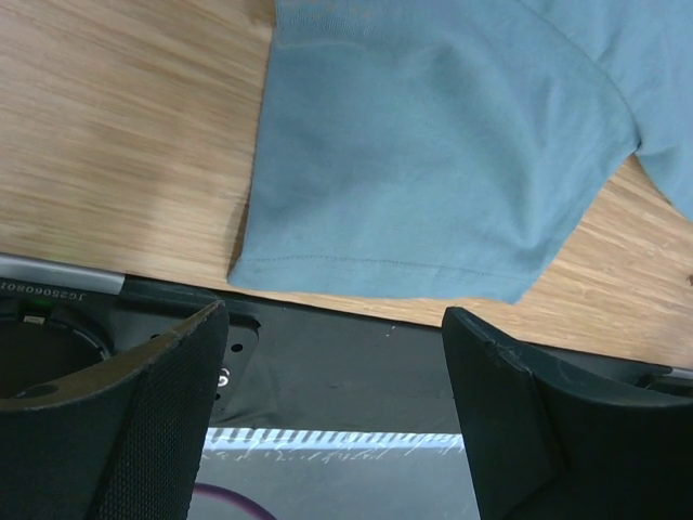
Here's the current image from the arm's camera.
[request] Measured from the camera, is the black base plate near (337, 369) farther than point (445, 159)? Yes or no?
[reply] Yes
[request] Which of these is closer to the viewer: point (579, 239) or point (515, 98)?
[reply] Point (515, 98)
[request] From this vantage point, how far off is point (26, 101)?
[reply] About 14.4 cm
